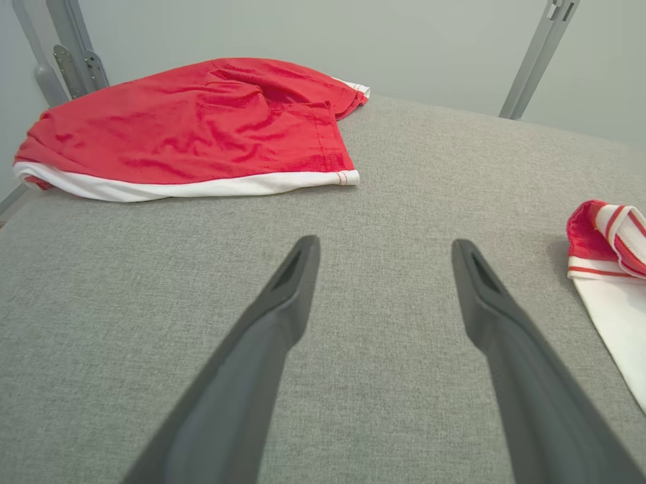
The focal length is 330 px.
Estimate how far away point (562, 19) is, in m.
0.660
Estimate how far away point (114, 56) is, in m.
0.703
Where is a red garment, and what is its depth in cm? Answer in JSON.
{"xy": [190, 128], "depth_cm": 30.2}
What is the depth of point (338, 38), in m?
0.682
